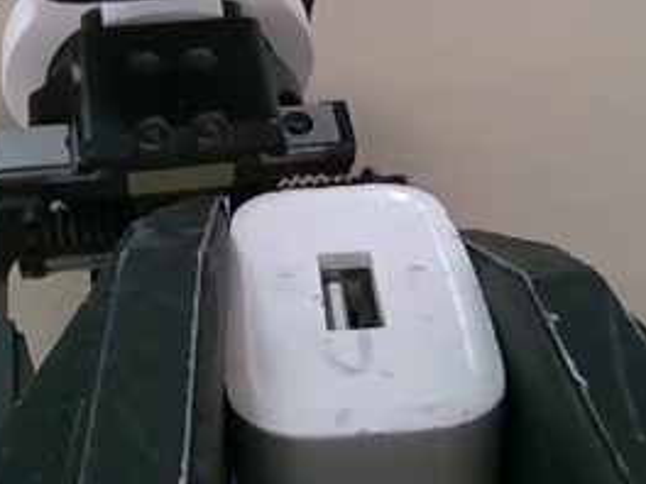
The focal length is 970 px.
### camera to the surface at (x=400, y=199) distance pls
about 9.4 centimeters

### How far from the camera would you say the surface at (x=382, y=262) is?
about 8.7 centimeters

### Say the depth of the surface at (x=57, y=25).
about 18.4 centimeters

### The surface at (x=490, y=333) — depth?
about 8.1 centimeters

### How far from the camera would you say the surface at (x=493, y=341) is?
about 8.1 centimeters

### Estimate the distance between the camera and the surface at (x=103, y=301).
about 7.4 centimeters

